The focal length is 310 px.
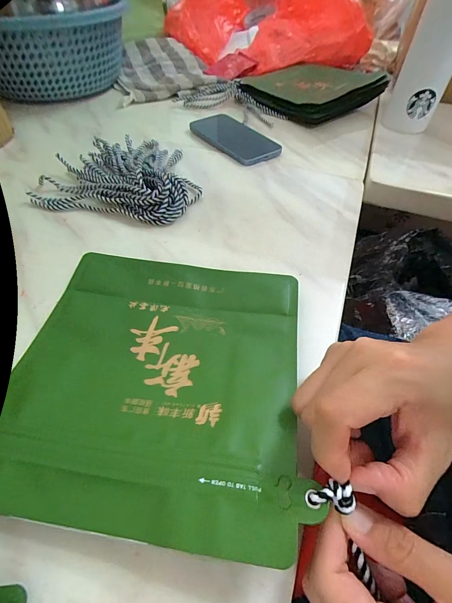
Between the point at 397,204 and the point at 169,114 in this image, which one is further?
the point at 169,114

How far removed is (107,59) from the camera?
1.722 feet

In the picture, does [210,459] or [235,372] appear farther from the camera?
[235,372]

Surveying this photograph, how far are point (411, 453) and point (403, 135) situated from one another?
0.517 meters

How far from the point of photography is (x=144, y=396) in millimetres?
205

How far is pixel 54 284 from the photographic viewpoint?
27.5cm

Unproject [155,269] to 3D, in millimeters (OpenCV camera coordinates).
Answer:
(-64, -29, 279)

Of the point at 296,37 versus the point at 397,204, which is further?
the point at 296,37

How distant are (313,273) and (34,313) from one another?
0.249 meters

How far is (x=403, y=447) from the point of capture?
0.526ft

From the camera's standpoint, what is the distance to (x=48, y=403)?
0.647ft

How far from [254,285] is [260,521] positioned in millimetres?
169

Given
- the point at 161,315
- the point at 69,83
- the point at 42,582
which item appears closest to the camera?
the point at 42,582

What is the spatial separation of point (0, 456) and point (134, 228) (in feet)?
0.744

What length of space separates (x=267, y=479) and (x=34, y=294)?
0.245 metres

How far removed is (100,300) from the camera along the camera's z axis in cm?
26.2

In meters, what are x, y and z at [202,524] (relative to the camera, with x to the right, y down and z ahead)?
(-0.011, 0.108, 0.149)

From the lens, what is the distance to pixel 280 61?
25.27 inches

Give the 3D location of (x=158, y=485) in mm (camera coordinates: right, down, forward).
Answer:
(-36, 97, 163)

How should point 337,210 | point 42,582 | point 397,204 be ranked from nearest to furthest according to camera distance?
point 42,582 < point 337,210 < point 397,204

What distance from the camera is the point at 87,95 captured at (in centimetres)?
53.8

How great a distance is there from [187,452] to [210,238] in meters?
0.213

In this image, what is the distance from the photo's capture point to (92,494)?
16.4 cm
